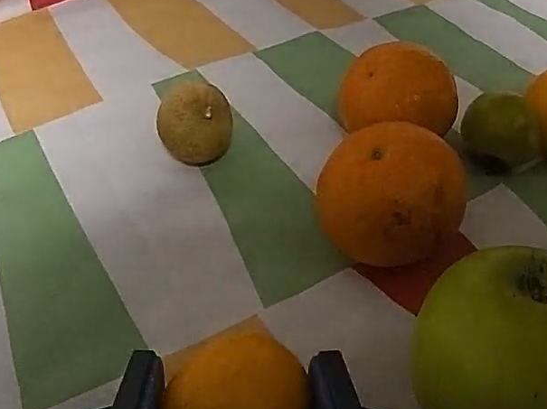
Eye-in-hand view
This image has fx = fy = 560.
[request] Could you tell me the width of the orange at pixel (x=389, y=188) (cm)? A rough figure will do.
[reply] 4cm
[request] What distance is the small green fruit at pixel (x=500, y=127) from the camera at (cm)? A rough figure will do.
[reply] 17cm
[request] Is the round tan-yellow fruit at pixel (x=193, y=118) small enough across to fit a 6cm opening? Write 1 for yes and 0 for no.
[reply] 1
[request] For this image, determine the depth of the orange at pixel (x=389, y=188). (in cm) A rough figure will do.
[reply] 14cm
